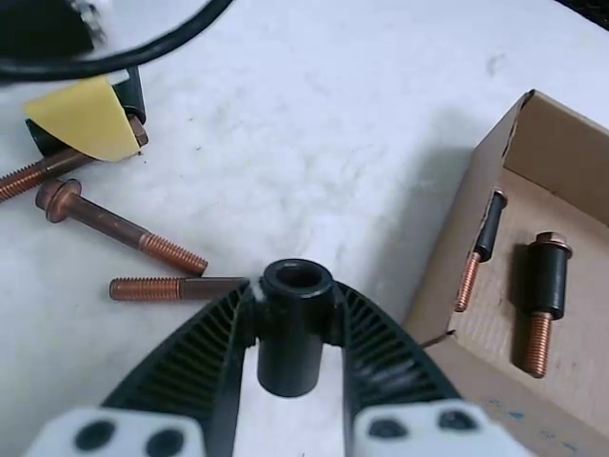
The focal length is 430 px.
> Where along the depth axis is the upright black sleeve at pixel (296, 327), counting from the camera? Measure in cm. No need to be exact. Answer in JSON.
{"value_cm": 12}
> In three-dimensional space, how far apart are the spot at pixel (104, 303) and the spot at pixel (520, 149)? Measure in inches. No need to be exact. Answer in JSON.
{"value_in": 9}
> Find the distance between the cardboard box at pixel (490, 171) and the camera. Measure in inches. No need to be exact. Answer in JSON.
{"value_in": 8}
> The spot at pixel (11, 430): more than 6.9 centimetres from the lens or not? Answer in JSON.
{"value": true}
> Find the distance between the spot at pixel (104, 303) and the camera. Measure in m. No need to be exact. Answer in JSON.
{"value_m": 0.18}
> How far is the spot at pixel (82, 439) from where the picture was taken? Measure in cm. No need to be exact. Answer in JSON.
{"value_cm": 7}
